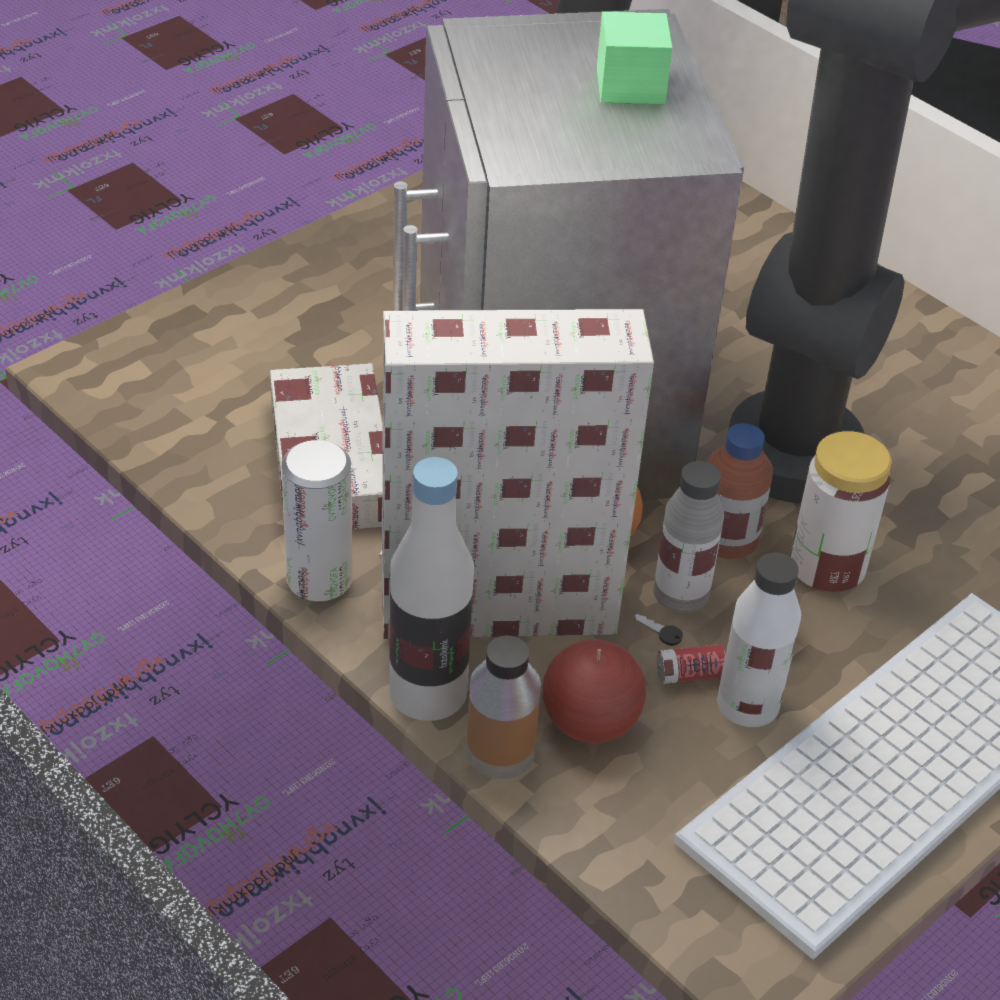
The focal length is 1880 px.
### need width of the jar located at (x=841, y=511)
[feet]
0.2

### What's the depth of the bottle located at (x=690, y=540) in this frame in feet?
4.8

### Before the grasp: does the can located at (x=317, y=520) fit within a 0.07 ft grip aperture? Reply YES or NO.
NO

